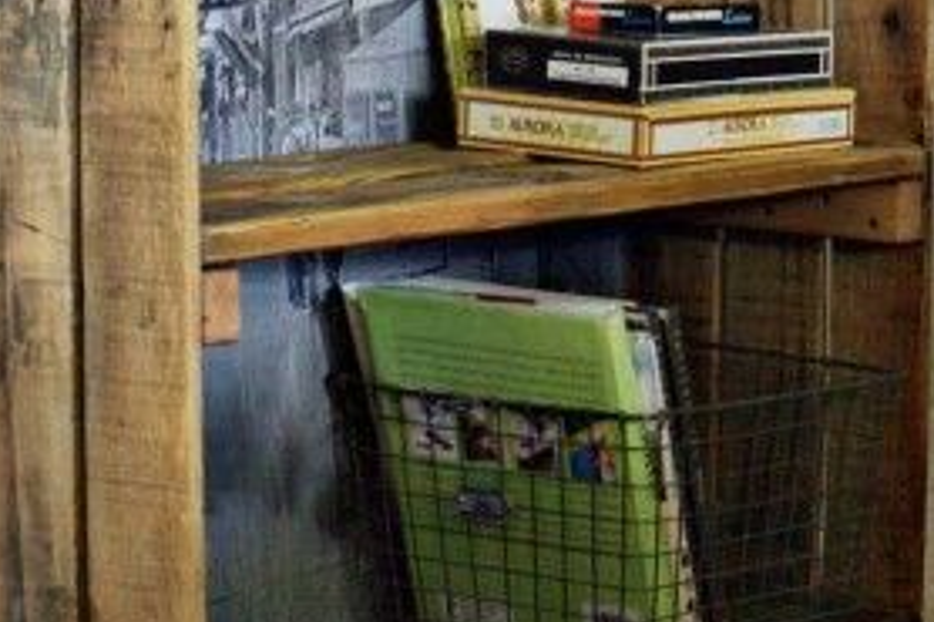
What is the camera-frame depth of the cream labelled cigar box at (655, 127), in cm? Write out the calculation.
Edge pixels: (456, 127), (855, 124)
Real size across the line of sight ≈ 37.6 cm
Apparent size = √((855 − 456)² + (127 − 124)²) = 399 px
Focal length ≈ 3220 px
Distance = focal length × real size / apparent size = 3220 × 37.6 / 399 = 303.4 cm
